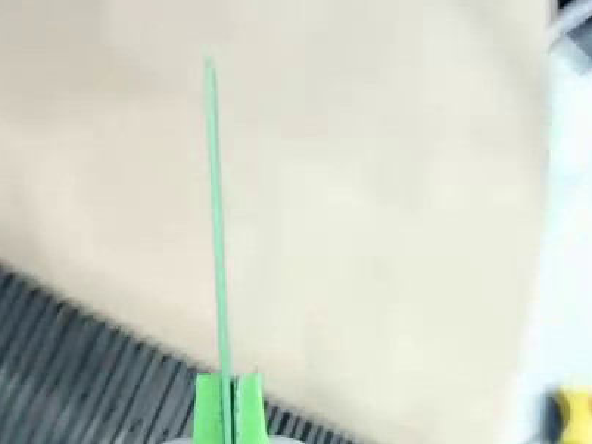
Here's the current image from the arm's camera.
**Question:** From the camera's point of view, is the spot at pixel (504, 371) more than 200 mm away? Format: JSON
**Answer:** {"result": true}

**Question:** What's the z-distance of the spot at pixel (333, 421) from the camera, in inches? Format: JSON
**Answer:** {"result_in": 13.1}

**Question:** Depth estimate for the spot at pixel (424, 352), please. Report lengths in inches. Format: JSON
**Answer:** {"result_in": 15.1}

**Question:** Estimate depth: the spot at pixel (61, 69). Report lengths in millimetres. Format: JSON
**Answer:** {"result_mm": 318}

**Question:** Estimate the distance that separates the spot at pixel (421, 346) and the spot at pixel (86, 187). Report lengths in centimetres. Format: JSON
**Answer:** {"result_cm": 26.0}

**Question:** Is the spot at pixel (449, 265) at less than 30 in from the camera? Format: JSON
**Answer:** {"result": true}

